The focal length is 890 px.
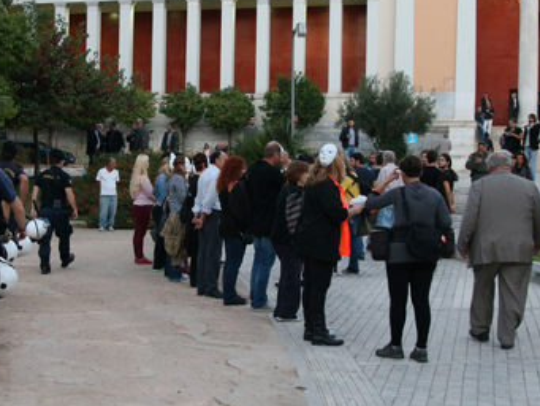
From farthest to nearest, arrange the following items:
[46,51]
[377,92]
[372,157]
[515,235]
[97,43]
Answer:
[97,43] > [377,92] > [46,51] > [372,157] > [515,235]

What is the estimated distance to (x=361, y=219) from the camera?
14.2m

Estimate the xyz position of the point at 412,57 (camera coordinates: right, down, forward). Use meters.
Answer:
(6.36, -6.51, 40.62)

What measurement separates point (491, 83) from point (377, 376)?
123ft

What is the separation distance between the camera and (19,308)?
32.7ft

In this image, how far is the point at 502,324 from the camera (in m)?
8.61

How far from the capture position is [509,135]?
23450 mm

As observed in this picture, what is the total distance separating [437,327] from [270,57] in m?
36.8

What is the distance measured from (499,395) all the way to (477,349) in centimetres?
186

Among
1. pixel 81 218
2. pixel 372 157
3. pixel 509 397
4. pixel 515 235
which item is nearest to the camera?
pixel 509 397

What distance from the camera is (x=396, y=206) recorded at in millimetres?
8246

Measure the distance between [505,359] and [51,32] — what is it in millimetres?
26188

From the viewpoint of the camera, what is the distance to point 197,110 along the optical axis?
135 feet

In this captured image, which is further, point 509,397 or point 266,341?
point 266,341

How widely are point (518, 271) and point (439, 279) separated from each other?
5.54m

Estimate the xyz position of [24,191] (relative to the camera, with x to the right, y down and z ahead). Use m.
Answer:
(-2.88, -0.14, 10.24)

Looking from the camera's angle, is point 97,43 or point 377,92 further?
point 97,43

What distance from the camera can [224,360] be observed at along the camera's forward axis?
7732 mm

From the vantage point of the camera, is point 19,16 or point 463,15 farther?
point 463,15

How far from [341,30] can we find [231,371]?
37403mm

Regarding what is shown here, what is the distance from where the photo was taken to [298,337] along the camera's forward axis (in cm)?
896

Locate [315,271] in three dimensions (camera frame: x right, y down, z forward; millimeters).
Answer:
(436, 663, 8677)

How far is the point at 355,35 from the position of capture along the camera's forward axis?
4464 cm
